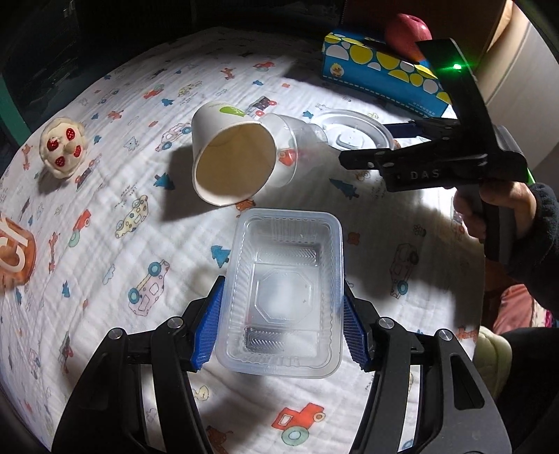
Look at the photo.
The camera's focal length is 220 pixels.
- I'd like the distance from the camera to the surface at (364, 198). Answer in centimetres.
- 19.9 cm.
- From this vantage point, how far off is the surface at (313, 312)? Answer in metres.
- It's about 0.121 m away.
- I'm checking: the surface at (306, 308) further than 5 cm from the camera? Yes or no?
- Yes
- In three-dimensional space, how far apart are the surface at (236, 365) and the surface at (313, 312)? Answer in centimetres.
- approx 5.7 cm
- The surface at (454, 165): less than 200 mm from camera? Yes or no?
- Yes
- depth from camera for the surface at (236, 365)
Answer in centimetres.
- Looks like 8.4 cm.
